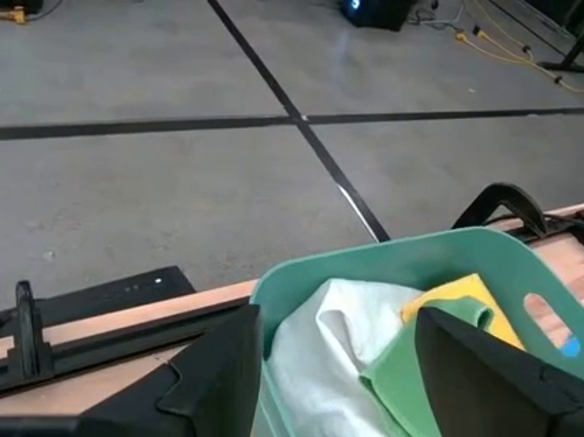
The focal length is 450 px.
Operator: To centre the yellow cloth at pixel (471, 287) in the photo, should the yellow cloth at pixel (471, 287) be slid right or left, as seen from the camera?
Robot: left
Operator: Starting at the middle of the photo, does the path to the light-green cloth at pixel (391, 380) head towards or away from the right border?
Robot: towards
